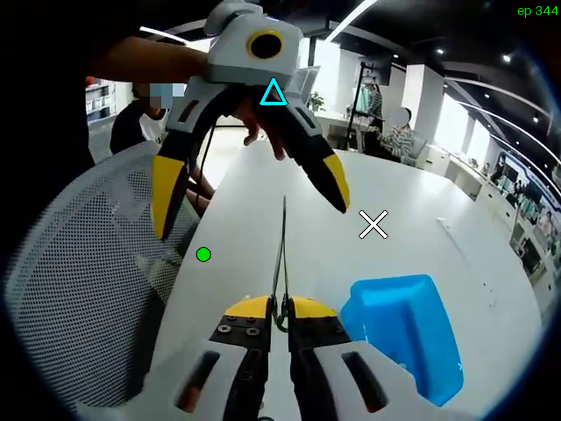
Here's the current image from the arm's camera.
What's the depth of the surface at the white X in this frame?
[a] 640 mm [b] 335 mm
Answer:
[b] 335 mm
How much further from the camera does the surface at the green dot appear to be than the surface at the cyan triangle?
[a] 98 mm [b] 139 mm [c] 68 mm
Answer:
[a] 98 mm
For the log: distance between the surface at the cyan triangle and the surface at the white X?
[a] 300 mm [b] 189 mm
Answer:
[a] 300 mm
